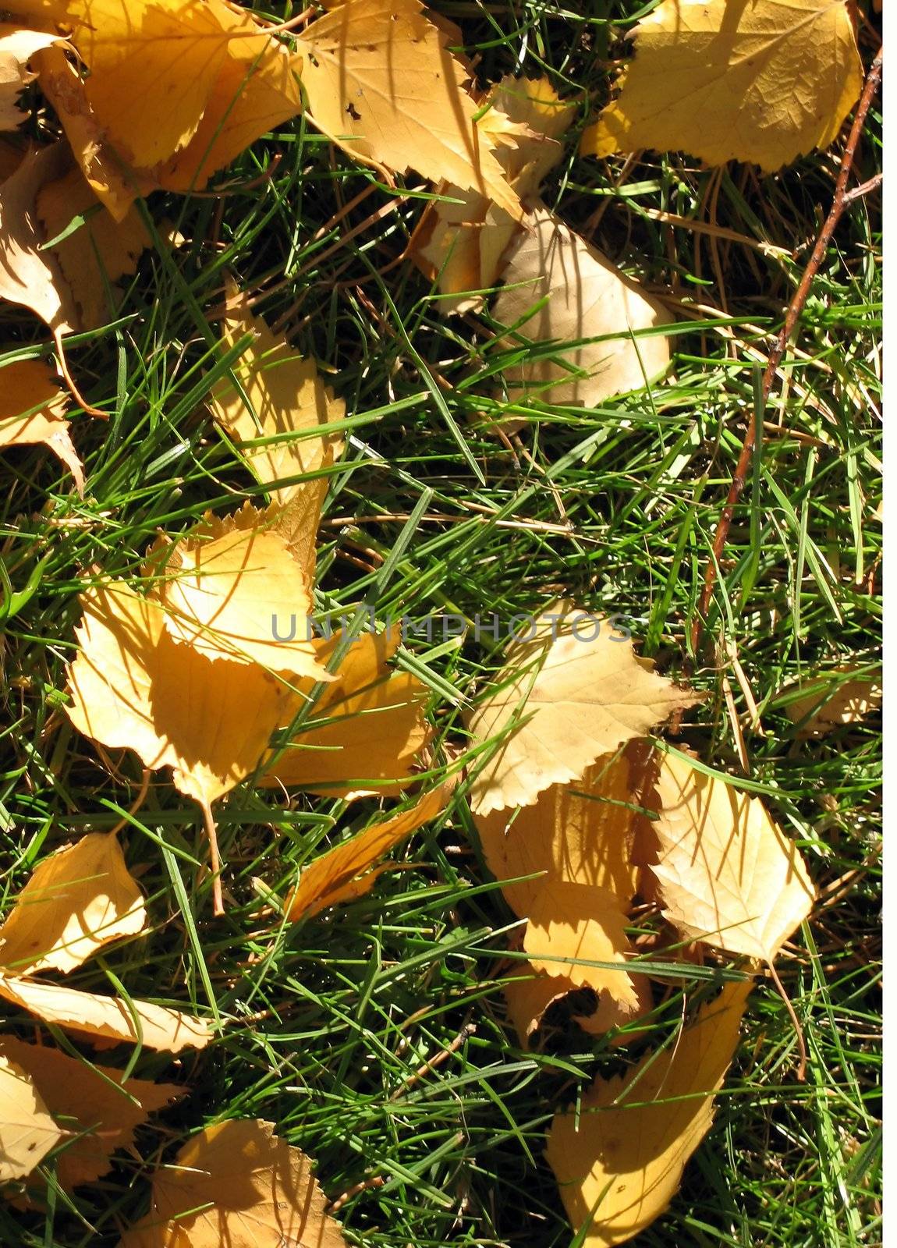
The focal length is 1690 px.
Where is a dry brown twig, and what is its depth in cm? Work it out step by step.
Location: (786, 332)
Edge pixels: (691, 647), (881, 47)
Span in pixels = sqrt((881 - 691)^2 + (647 - 47)^2) = 629 px
Actual span: about 13.3 cm
Distance from the camera = focal length * actual span / span in pixels = 1690 * 13.3 / 629 = 35.7 cm
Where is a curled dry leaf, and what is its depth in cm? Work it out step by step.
Location: (576, 885)
Edge pixels: (524, 1040), (589, 767)
Span in pixels = sqrt((589 - 524)^2 + (1040 - 767)^2) = 281 px
Actual span: about 5.7 cm
Distance from the camera = focal length * actual span / span in pixels = 1690 * 5.7 / 281 = 34.3 cm
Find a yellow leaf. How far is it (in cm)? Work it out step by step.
Location: (474, 218)
Edge pixels: (437, 305), (549, 83)
Span in pixels = sqrt((549 - 437)^2 + (305 - 83)^2) = 249 px
Actual span: about 5.2 cm
Distance from the camera = focal length * actual span / span in pixels = 1690 * 5.2 / 249 = 35.3 cm
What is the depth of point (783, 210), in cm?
37.5
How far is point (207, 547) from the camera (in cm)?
32.6
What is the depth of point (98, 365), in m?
0.343
